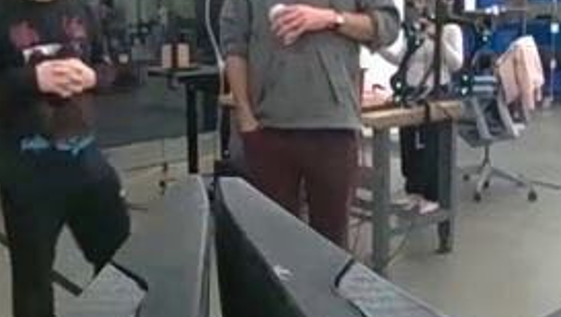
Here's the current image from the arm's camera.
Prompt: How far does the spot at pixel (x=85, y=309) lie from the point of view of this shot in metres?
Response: 0.06 metres

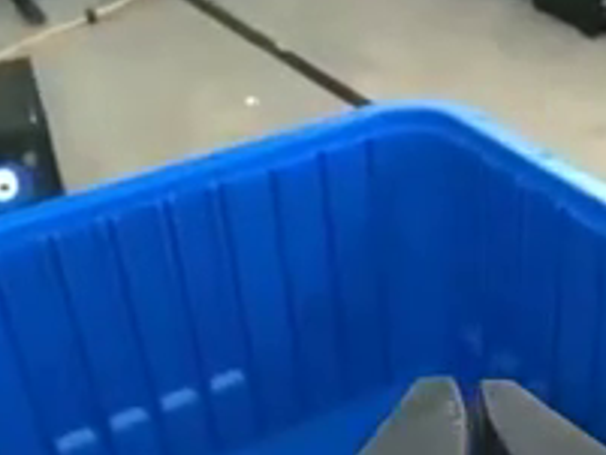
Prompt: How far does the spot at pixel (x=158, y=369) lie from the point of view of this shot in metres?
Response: 0.60 metres

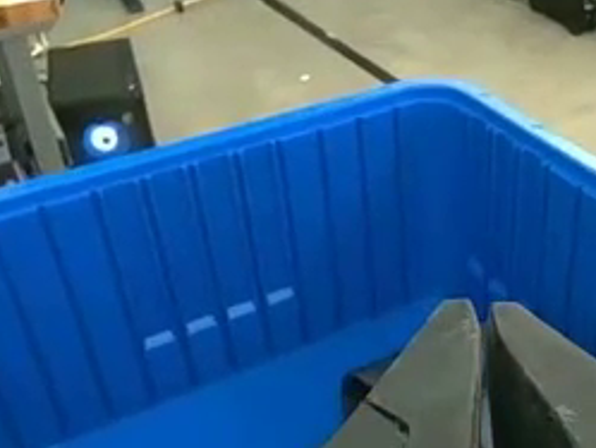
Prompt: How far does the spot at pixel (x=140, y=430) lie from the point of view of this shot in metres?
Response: 0.61 metres

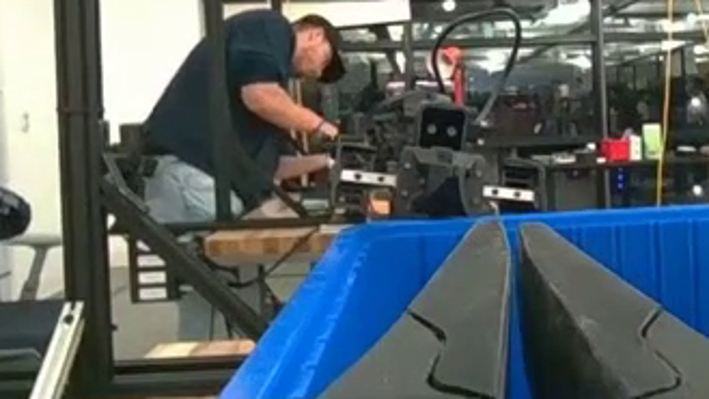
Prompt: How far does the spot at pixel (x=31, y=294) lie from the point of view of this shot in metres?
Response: 3.06 metres

